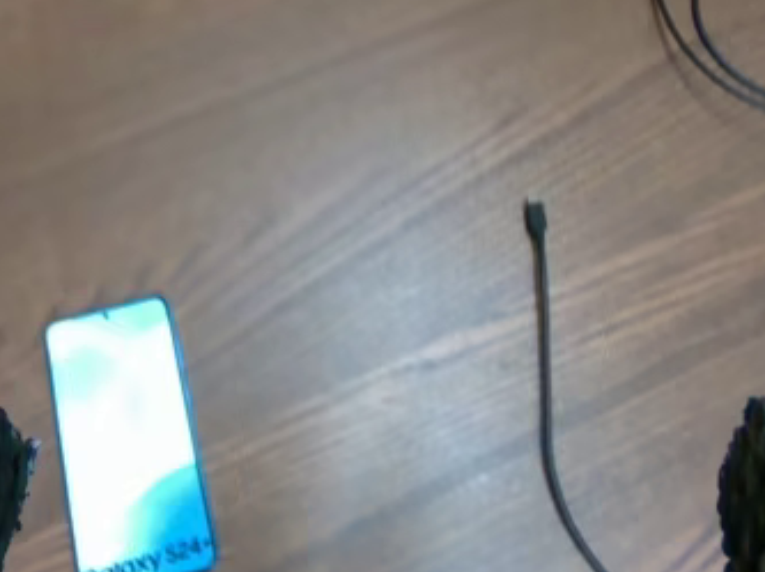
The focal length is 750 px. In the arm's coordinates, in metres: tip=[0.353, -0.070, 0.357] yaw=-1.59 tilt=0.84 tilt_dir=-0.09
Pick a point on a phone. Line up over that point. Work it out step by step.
Phone: pixel (143, 538)
Where the gripper would land: (330, 478)
Gap right in the picture: about -0.103 m
Gap up in the picture: about -0.033 m
Picture right, in the arm's axes = (cos(yaw), sin(yaw)) = (cos(-1.59), sin(-1.59)) = (-0.019, -1.000)
Picture up, in the arm's axes = (-sin(yaw), cos(yaw)) = (1.000, -0.019)
Move = gap right * picture right + gap up * picture up = -0.103 * (-0.019, -1.000) + (-0.033) * (1.000, -0.019) = (-0.031, 0.104) m
Target = tip + move = (0.353, -0.070) + (-0.031, 0.104) = (0.322, 0.034) m
Length of the move = sqrt((-0.031)^2 + 0.104^2) = 0.109 m
Already lined up (within 0.02 m)? 0.109 >= 0.02, so no
